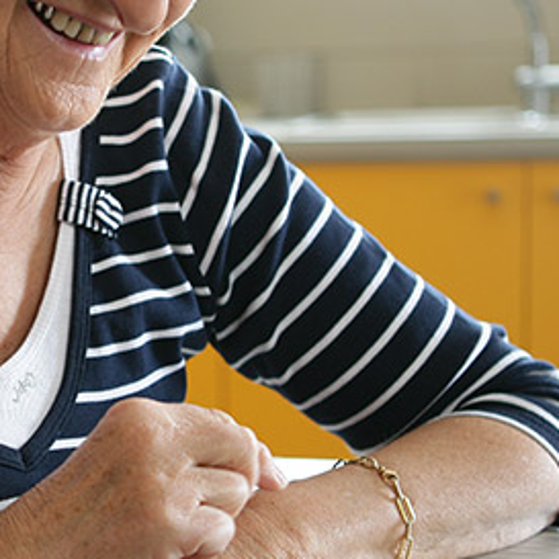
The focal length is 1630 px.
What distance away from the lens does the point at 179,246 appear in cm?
139

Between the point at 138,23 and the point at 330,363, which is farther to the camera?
the point at 330,363

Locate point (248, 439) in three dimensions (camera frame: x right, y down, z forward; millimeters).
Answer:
(-20, 105, 1069)

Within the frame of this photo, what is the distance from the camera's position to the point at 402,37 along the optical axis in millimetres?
3678

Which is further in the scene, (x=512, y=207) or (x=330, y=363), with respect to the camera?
(x=512, y=207)

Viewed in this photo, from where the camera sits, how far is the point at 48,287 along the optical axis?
126 cm

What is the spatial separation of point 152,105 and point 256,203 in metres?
0.13

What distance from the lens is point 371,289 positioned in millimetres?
1448

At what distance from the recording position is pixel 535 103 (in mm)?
3334

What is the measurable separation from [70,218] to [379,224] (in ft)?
5.57

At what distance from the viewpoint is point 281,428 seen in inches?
119

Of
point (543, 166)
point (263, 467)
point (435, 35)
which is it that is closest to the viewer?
point (263, 467)

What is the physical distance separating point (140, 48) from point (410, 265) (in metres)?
1.71

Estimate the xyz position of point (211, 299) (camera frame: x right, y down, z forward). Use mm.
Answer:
(-59, 18, 1423)

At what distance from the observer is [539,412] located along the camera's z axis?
4.52 feet

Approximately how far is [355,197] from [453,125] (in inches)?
19.5

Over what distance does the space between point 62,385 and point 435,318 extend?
0.38m

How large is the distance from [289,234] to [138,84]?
0.19 m

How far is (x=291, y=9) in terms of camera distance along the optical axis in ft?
12.3

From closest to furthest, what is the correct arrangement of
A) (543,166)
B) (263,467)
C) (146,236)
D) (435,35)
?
1. (263,467)
2. (146,236)
3. (543,166)
4. (435,35)

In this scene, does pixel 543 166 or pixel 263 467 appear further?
pixel 543 166

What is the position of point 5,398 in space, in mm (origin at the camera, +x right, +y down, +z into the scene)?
(-199, 86, 1173)

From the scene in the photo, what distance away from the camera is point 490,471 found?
1274 millimetres
